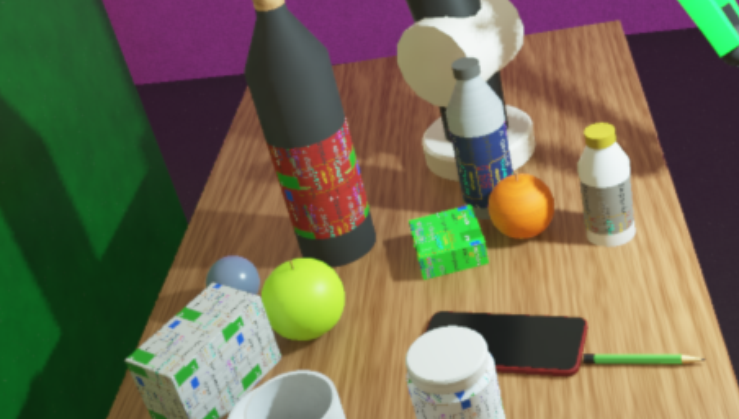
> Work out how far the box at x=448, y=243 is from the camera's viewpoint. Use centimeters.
103.4 centimetres
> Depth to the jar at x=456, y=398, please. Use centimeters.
76.5 centimetres
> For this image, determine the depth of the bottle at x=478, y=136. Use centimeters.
104.8 centimetres
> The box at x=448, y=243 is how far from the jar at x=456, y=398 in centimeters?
29.1 centimetres
